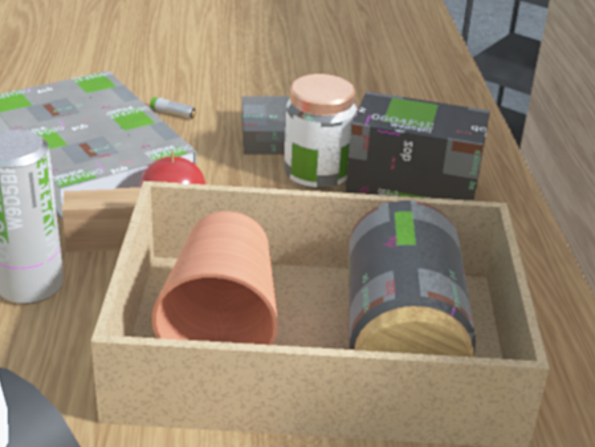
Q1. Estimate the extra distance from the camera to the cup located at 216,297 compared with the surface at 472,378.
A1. 13.1 centimetres

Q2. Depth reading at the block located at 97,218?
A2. 82.5 centimetres

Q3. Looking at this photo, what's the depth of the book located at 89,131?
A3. 94.5 centimetres

